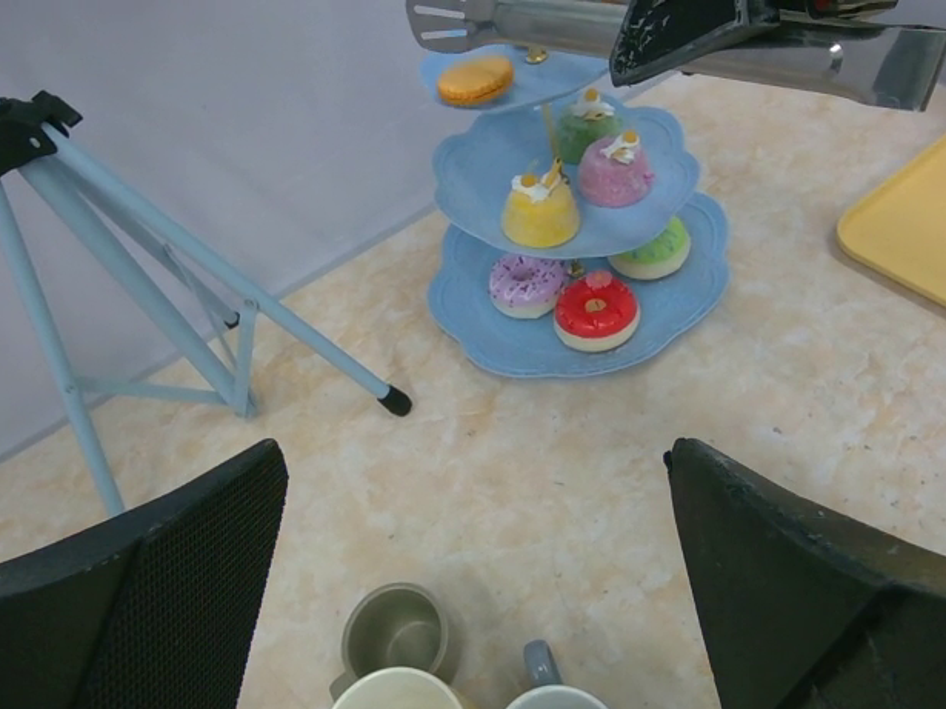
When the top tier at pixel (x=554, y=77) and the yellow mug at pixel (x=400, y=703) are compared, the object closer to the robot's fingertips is the yellow mug.
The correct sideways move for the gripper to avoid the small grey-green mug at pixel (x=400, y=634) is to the right.
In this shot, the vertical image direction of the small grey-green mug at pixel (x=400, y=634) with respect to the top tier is down.
